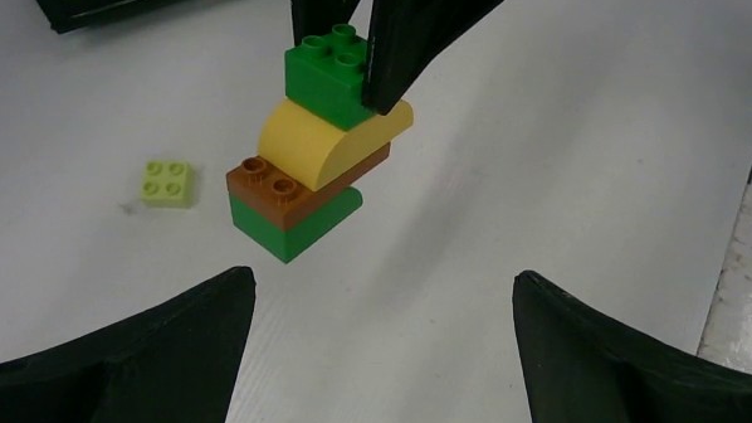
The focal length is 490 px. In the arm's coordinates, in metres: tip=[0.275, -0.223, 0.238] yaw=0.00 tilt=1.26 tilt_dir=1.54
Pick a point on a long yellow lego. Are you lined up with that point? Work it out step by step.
Long yellow lego: pixel (308, 147)
Going straight down, the gripper lands at: (364, 361)
Offset right in the image ≈ -0.025 m
Offset up in the image ≈ 0.052 m
Image right, in the arm's axes = (cos(yaw), sin(yaw)) = (cos(0.00), sin(0.00)) = (1.000, 0.000)
Image up, in the arm's axes = (-sin(yaw), cos(yaw)) = (0.000, 1.000)
Move = offset right · image right + offset up · image up = -0.025 · (1.000, 0.000) + 0.052 · (0.000, 1.000) = (-0.025, 0.052) m
Goal = tip + move = (0.275, -0.223) + (-0.025, 0.052) = (0.250, -0.171) m
Distance to move = √((-0.025)² + 0.052²) = 0.058 m
Lined up (within 0.02 m)? 0.058 ≥ 0.02, so no
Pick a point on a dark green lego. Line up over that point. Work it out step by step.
Dark green lego: pixel (325, 68)
Going straight down, the gripper lands at: (364, 361)
Offset right in the image ≈ -0.020 m
Offset up in the image ≈ 0.073 m
Image right, in the arm's axes = (cos(yaw), sin(yaw)) = (cos(0.00), sin(0.00)) = (1.000, 0.000)
Image up, in the arm's axes = (-sin(yaw), cos(yaw)) = (0.000, 1.000)
Move = offset right · image right + offset up · image up = -0.020 · (1.000, 0.000) + 0.073 · (0.000, 1.000) = (-0.020, 0.073) m
Goal = tip + move = (0.275, -0.223) + (-0.020, 0.073) = (0.255, -0.150) m
Distance to move = √((-0.020)² + 0.073²) = 0.076 m
Already lined up (within 0.02 m)? 0.076 ≥ 0.02, so no
